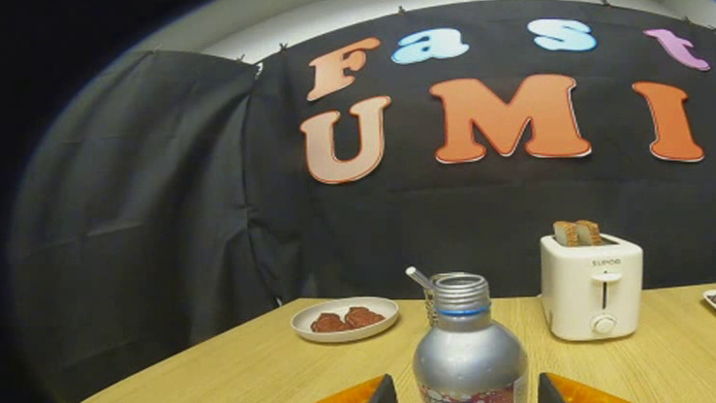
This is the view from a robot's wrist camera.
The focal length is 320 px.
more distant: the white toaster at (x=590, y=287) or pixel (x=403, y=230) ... pixel (x=403, y=230)
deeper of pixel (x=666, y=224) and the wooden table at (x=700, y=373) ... pixel (x=666, y=224)
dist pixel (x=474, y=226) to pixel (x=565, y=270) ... 41 centimeters
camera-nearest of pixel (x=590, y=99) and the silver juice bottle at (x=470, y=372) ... the silver juice bottle at (x=470, y=372)
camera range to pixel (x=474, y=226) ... 76 centimeters
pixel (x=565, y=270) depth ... 35 centimeters
